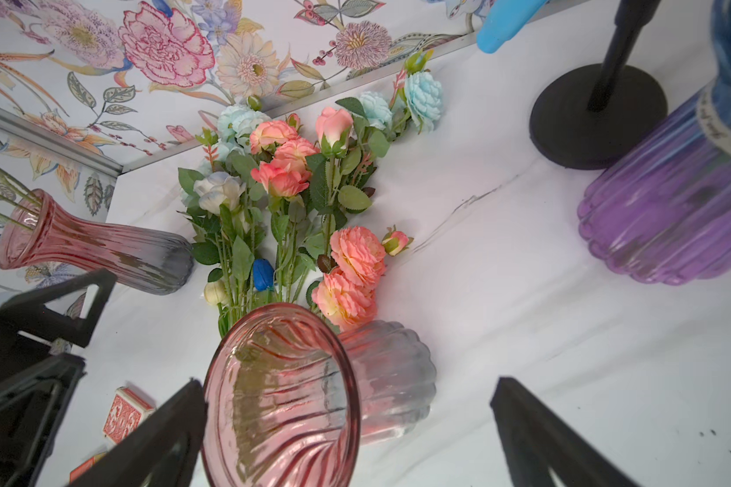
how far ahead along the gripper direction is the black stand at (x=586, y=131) 25.3 cm forward.
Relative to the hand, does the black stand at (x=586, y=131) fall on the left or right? Easy: right.
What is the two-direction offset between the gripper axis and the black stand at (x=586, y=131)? Go 24.2 cm right and 4.3 cm up.
